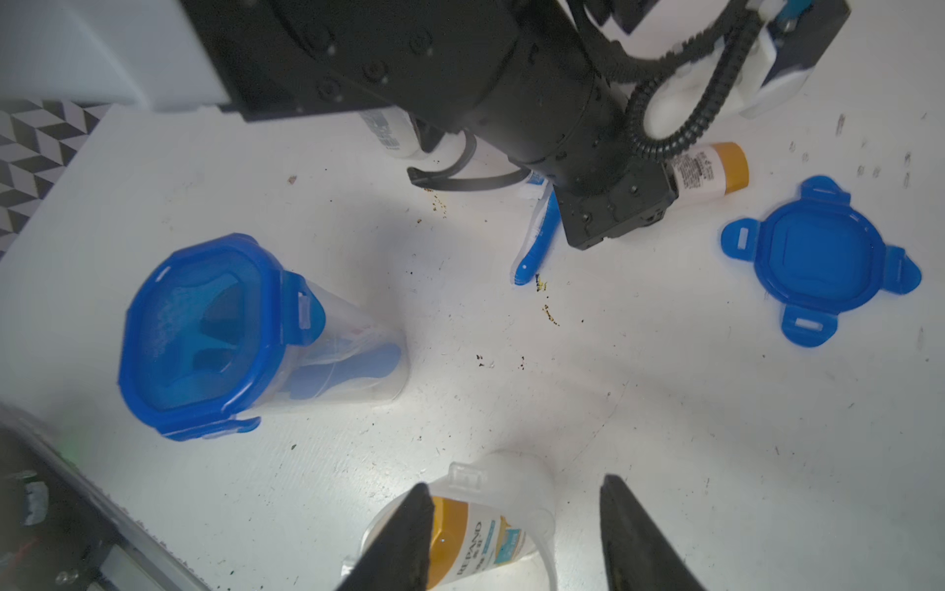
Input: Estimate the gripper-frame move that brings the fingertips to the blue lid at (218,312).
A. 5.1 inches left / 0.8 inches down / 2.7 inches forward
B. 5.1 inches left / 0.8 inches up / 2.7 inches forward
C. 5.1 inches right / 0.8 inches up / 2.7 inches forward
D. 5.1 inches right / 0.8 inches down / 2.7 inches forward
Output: B
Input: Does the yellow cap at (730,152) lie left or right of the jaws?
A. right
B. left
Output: A
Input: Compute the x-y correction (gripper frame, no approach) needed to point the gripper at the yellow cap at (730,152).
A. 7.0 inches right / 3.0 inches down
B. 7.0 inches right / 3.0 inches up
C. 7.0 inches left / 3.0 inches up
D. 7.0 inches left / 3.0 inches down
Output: B
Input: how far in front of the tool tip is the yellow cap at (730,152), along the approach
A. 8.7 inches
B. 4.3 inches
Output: A
